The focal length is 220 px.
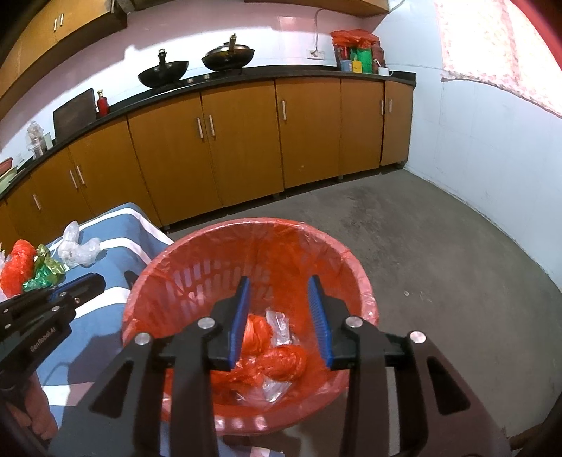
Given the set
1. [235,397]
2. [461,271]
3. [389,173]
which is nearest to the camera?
[235,397]

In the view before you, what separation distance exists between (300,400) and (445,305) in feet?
2.618

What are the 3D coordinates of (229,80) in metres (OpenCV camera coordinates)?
(-0.239, -0.685, 0.812)

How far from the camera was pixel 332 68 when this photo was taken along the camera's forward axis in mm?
1415

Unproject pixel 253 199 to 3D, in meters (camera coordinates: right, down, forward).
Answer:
(-0.168, -0.177, 1.321)

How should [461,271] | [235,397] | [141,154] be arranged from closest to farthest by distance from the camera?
[235,397] → [461,271] → [141,154]

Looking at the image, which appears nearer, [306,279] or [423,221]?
[306,279]

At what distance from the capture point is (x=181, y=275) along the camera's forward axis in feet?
0.915

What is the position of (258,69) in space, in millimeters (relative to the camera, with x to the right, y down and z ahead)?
(-161, -1156, 1258)

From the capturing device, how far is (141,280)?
222mm

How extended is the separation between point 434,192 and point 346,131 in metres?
0.786

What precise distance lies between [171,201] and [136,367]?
3.715 ft

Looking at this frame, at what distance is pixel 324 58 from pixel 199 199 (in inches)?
58.75

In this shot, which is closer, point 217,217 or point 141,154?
point 141,154

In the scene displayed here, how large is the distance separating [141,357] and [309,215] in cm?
113.1

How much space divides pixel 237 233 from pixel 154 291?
0.473 feet

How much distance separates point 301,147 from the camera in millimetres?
1155

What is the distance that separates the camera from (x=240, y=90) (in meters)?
0.867

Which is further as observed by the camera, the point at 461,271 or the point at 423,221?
the point at 423,221

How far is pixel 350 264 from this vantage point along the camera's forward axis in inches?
9.00

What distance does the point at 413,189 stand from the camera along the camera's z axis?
4.297ft

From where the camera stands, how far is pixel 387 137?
4.338 feet

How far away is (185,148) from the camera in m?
0.920
